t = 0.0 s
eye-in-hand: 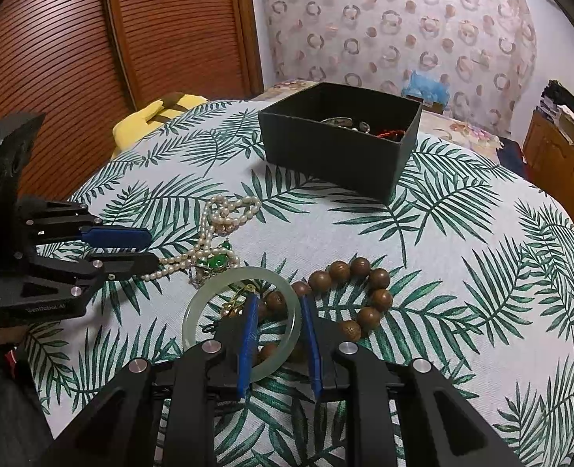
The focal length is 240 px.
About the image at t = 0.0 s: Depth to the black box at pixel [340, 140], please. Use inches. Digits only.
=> 6.7
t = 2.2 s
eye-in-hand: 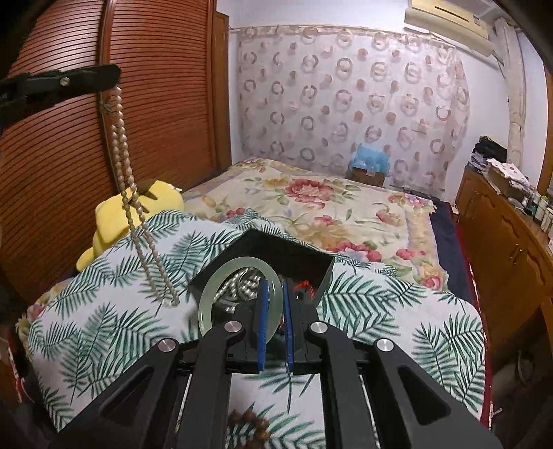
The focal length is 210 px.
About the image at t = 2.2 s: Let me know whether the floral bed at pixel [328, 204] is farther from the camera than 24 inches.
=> Yes.
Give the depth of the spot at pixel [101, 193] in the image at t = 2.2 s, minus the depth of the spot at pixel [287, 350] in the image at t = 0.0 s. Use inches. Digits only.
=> 22.8
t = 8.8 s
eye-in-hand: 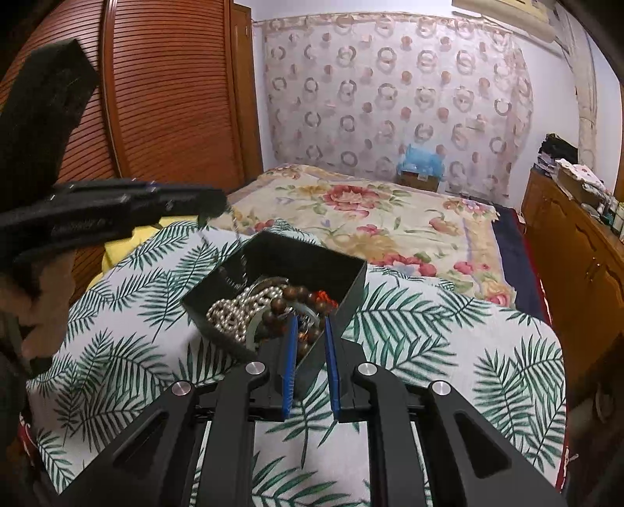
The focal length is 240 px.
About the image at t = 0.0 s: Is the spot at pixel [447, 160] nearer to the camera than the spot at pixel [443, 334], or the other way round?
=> spot at pixel [443, 334]
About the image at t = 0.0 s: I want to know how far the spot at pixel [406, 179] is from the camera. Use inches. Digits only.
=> 8.2
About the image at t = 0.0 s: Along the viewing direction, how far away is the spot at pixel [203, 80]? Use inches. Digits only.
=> 37.3
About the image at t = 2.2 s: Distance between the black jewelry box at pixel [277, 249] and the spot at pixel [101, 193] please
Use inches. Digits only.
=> 34.9
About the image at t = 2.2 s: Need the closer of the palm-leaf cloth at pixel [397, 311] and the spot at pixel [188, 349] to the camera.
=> spot at pixel [188, 349]
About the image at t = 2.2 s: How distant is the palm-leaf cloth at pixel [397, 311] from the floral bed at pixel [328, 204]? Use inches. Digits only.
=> 34.2
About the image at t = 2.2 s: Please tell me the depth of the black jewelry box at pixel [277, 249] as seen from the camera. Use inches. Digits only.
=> 11.4
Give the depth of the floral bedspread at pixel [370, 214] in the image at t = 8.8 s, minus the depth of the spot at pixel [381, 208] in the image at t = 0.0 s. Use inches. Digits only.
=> 32.1
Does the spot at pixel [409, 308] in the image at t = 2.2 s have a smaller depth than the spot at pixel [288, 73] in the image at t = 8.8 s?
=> Yes.
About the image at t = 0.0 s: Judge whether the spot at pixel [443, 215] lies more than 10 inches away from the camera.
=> No.
